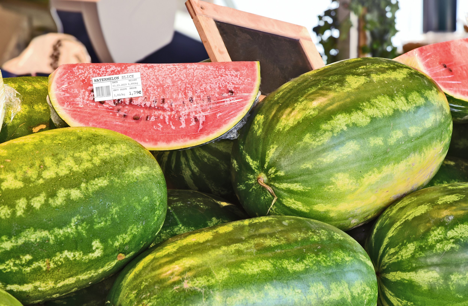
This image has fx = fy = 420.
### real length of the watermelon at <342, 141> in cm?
Around 33.0 centimeters, longest side.

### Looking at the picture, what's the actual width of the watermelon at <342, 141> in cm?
Around 22.9 centimeters, I'd say.

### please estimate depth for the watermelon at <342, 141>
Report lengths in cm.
Around 58.7 centimeters.

